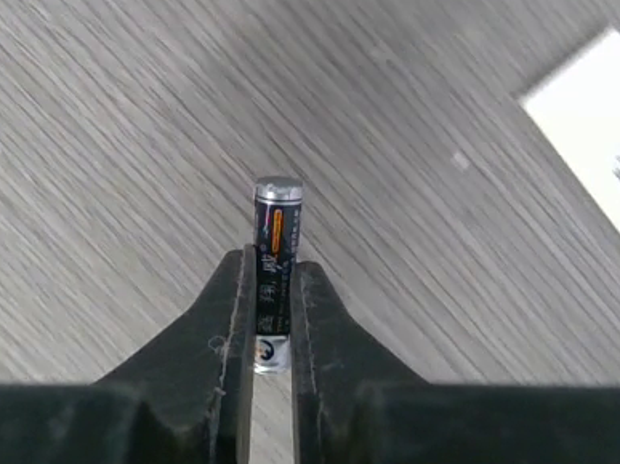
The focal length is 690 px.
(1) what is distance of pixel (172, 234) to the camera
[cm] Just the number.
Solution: 18.5
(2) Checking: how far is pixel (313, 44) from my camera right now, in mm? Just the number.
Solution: 171
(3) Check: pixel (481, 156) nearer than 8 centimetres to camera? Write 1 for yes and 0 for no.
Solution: 0
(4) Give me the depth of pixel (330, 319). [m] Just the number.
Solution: 0.106
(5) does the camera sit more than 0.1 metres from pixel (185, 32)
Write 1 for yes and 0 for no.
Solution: 1
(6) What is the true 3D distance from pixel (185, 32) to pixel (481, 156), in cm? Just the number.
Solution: 8.2
